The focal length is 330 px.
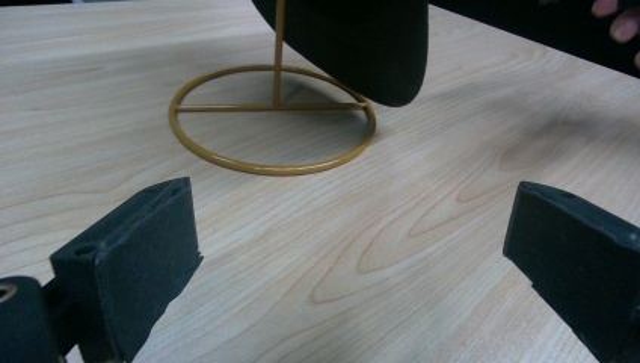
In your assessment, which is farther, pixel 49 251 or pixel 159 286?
pixel 49 251

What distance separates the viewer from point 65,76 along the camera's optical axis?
0.866 ft

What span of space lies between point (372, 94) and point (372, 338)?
15.0cm

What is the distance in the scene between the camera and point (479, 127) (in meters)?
0.280

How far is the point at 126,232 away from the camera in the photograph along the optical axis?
0.065m

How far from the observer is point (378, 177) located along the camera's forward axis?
21.2cm

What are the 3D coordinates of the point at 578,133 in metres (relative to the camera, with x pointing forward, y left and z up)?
(0.294, -0.237, 0.043)

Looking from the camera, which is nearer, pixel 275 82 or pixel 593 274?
pixel 593 274

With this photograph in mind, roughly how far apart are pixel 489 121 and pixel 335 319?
0.783 feet

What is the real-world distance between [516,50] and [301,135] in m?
0.398

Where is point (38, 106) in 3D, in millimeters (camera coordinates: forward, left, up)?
(227, 196, 52)

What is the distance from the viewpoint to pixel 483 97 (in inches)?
12.93

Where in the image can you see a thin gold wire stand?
(272, 120)

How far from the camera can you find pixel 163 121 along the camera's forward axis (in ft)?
0.761

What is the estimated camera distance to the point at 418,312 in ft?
0.475

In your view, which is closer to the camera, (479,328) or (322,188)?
(479,328)

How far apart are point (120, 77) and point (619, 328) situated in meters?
0.327

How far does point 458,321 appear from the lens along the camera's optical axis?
143 millimetres
